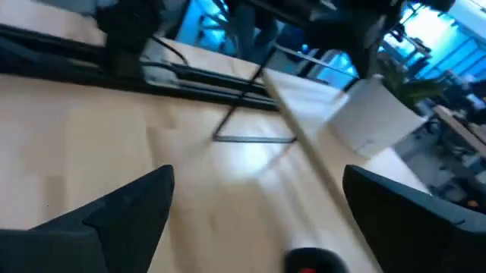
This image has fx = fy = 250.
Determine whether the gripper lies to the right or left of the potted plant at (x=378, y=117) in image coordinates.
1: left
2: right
1
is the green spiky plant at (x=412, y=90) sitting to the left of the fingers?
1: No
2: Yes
1
